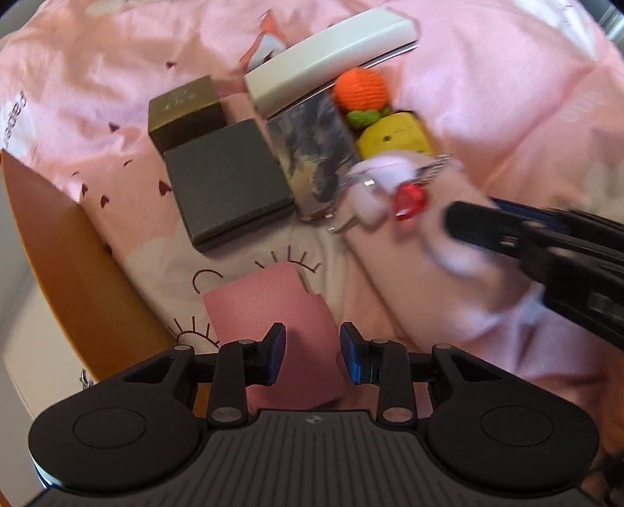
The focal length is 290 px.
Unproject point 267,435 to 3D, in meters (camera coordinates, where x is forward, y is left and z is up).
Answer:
(0.053, 0.010, -0.037)

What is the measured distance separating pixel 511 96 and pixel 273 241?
0.210 meters

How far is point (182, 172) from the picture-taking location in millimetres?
179

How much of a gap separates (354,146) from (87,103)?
0.927ft

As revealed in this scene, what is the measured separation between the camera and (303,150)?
20.7 centimetres

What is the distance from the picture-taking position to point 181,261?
7.93 inches

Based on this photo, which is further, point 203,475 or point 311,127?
point 311,127

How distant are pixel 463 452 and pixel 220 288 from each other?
0.184 m

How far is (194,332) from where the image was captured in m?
0.197

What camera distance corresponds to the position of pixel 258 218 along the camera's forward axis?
0.191 m

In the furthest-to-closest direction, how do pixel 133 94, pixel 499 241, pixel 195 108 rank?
pixel 133 94 > pixel 195 108 > pixel 499 241

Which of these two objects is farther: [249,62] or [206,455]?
[249,62]

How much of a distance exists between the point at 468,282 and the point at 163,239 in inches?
8.02

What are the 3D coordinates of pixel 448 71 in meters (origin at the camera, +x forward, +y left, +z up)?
(0.161, -0.098, 0.137)

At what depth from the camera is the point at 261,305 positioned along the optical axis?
0.642 feet

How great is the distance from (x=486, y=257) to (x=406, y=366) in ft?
0.217

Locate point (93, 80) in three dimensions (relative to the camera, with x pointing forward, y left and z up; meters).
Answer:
(0.200, 0.237, 0.196)

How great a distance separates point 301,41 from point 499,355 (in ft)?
1.080

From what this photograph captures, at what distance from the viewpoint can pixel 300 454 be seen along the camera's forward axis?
4.8cm

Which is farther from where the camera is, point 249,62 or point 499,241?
point 249,62

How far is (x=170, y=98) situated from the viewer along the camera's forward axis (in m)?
0.187

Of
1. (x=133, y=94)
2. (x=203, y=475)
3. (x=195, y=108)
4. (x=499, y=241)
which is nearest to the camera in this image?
(x=203, y=475)

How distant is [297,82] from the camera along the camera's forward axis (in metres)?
0.208
